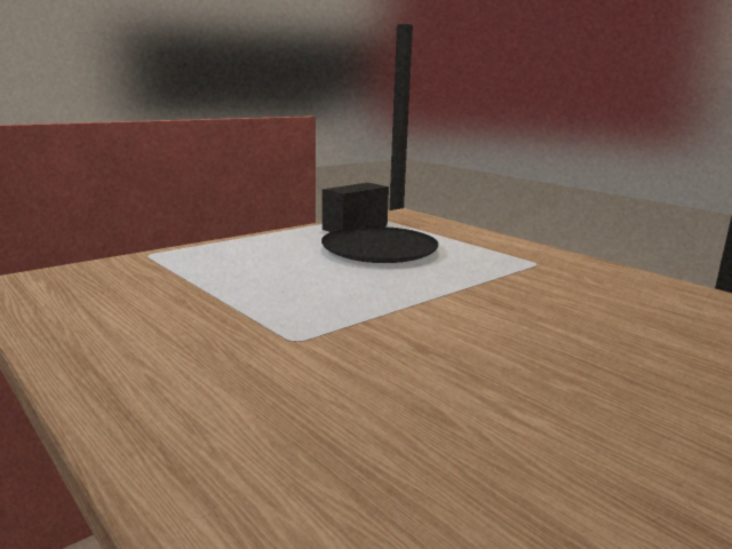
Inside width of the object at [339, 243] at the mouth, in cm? 17.2
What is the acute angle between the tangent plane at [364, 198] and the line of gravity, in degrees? 0
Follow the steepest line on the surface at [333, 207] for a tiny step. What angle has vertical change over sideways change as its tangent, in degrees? 90
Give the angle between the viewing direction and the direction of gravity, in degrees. 71
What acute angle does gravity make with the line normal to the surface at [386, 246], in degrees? 0
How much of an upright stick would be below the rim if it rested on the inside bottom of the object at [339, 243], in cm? 1.1
